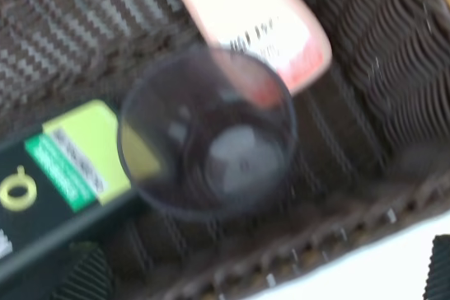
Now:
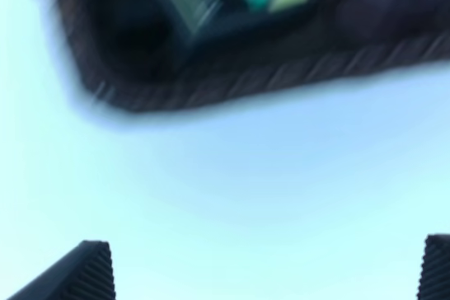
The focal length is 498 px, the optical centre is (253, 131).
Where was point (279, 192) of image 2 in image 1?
out of view
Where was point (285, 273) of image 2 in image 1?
out of view
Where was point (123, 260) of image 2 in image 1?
out of view
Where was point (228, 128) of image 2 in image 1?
out of view
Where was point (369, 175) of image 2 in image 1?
out of view
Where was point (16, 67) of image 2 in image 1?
out of view
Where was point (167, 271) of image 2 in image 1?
out of view
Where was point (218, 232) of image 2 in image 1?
out of view
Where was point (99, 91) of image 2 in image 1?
out of view
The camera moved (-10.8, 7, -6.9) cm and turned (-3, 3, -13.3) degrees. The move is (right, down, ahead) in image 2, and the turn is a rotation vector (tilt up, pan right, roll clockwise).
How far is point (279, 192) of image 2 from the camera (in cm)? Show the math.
Match in image 1: out of view, so can't triangulate
Depth ≈ 32.4 cm
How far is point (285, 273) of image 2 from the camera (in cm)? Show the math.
Match in image 1: out of view, so can't triangulate
Depth ≈ 31.7 cm
